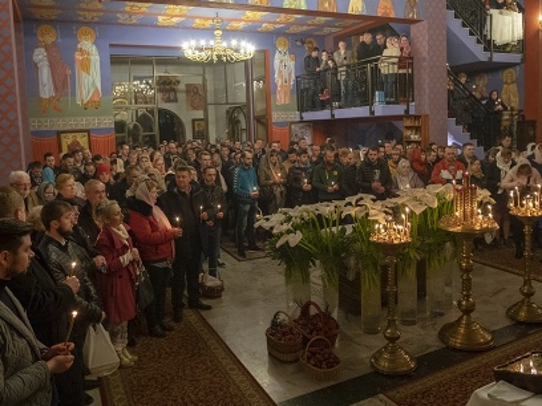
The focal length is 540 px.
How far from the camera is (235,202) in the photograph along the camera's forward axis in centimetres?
956

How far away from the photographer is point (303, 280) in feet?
19.9

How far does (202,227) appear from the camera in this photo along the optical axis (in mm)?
6957

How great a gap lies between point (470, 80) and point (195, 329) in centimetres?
1422

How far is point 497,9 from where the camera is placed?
584 inches

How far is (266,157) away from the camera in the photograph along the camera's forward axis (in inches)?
428

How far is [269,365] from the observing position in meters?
5.14

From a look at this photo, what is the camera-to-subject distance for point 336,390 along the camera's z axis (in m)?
4.61

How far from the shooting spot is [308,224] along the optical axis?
6164 millimetres

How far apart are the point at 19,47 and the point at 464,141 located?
1099 centimetres

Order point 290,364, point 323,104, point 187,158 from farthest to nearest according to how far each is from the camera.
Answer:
point 323,104
point 187,158
point 290,364

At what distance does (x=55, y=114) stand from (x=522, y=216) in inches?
484

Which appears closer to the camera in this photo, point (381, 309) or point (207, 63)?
point (381, 309)

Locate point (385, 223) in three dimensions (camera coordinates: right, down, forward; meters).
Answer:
(1.01, 0.18, 4.76)

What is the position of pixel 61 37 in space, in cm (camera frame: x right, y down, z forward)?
(-543, -429, 1431)

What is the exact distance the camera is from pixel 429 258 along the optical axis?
6.17 m

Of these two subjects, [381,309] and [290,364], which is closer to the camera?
[290,364]

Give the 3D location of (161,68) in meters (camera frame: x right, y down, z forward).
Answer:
(-3.94, -4.84, 19.76)

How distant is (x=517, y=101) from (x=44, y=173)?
507 inches

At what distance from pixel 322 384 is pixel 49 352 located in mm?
2728

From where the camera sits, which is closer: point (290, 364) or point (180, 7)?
point (290, 364)

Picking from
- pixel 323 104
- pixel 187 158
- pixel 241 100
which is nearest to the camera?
pixel 187 158

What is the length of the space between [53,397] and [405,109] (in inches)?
463
